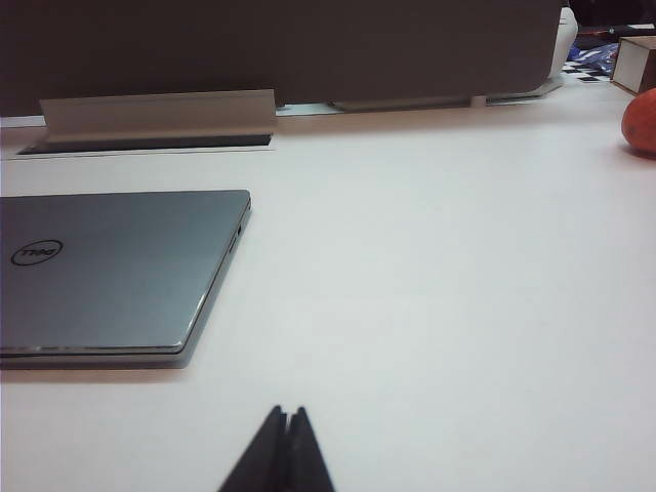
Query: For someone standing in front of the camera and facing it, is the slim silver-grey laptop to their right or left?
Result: Right.
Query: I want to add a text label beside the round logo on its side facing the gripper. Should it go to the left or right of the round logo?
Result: Right.
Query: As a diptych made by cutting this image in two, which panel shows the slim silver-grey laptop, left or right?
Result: Left.
